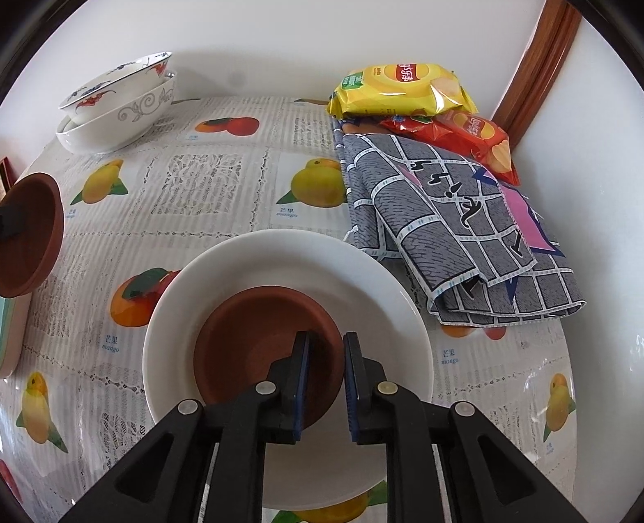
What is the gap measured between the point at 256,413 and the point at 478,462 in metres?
0.06

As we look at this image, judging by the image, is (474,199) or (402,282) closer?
(402,282)

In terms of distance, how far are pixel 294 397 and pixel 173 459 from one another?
43 millimetres

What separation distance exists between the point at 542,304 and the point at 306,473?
0.24 m

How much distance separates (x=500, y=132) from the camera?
0.26 metres

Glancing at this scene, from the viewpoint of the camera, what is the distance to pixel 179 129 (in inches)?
10.29

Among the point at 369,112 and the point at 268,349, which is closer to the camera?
the point at 268,349

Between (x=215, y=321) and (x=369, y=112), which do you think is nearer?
(x=215, y=321)

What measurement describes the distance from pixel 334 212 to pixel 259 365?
146 millimetres

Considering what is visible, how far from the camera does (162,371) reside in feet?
0.27

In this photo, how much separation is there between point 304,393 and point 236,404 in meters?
0.02

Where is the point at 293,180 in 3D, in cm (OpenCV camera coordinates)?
(-2.7, -7.6, 23.0)

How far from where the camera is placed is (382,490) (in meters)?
0.10

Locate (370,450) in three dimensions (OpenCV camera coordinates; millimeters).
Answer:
(21, 81, 86)

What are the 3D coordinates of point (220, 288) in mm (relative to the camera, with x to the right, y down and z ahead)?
(-48, 12, 113)

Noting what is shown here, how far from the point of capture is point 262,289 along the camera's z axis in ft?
0.39

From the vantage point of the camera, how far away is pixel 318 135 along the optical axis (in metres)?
0.29

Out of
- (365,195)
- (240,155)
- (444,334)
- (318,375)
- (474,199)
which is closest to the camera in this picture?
(318,375)

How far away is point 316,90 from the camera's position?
0.36 meters

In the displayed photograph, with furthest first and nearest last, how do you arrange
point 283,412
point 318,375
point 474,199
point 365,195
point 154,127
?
point 154,127 > point 474,199 > point 365,195 > point 318,375 > point 283,412

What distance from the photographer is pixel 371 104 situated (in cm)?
26.7

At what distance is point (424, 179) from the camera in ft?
0.69

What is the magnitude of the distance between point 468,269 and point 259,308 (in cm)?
11.2
